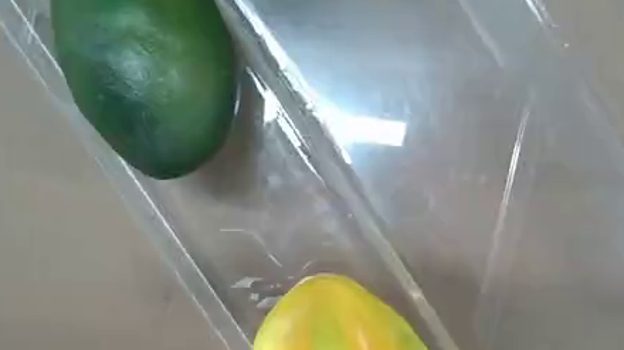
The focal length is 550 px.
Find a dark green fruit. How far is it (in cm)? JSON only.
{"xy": [143, 48], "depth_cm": 16.7}
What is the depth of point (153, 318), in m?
0.265
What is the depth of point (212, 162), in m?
0.255
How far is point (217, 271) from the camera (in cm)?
26.1
